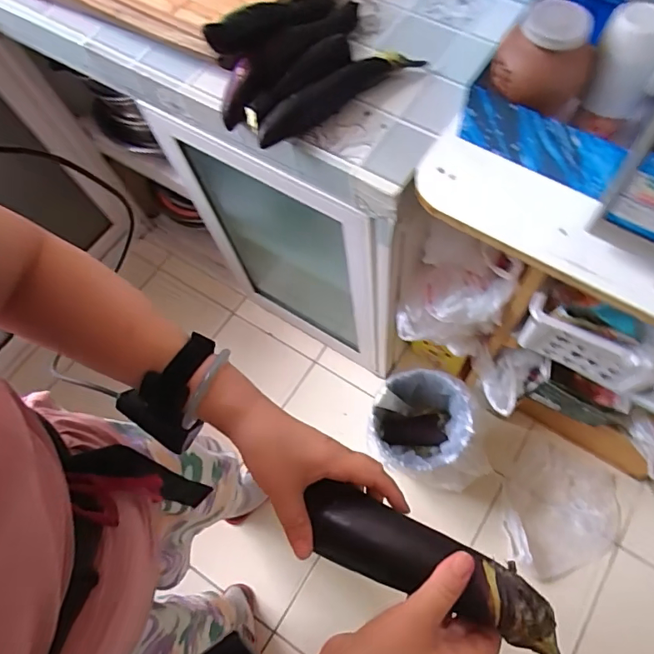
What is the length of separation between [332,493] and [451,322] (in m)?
0.510

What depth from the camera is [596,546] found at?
107.4 cm

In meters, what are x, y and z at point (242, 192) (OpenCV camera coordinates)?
(-0.146, -0.238, 0.865)

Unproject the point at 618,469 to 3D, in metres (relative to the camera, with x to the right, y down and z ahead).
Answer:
(0.734, 0.358, 1.131)

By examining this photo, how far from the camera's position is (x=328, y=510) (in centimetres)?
38.4

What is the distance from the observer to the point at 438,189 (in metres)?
0.601

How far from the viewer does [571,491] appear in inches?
44.11

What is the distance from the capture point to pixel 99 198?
4.230 ft

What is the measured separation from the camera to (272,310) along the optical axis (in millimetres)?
1362

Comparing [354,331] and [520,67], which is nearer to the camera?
[520,67]

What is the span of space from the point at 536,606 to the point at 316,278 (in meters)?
0.799

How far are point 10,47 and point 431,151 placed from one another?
2.847 ft

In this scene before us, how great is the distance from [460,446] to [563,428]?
0.365 metres

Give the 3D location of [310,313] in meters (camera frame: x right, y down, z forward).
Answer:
(-0.040, -0.034, 1.241)

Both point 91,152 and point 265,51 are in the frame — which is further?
point 91,152

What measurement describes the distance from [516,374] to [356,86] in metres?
0.647

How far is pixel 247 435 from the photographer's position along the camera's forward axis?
1.233 feet

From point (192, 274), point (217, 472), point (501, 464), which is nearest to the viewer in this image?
point (217, 472)

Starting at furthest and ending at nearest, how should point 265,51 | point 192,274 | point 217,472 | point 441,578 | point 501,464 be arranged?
point 192,274 > point 501,464 > point 217,472 > point 265,51 > point 441,578

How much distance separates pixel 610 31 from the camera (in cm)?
51.9

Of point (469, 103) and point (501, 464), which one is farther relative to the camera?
point (501, 464)

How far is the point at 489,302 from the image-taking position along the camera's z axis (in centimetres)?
77.2

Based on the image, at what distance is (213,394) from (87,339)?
108mm
